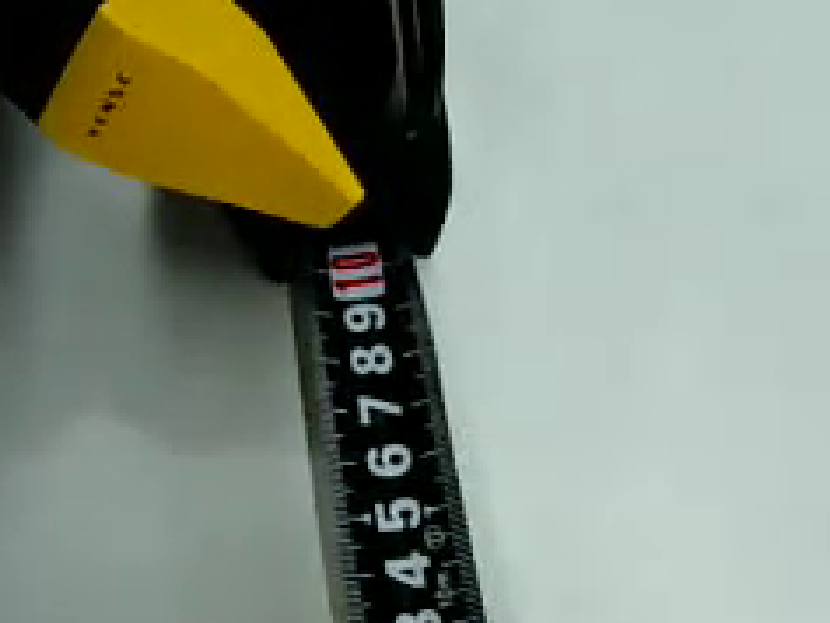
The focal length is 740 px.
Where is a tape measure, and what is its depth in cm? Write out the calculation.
Position in the image: (393, 519)
Edge pixels: (325, 541), (463, 515)
Size in the image = √((463 − 325)² + (541 − 515)²) = 140 px
True size ≈ 2.4 cm
Distance = focal length × true size ÷ size in the image = 740 × 2.4 ÷ 140 = 12.7 cm
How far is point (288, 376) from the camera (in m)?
0.151
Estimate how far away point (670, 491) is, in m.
0.144
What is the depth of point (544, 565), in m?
0.139
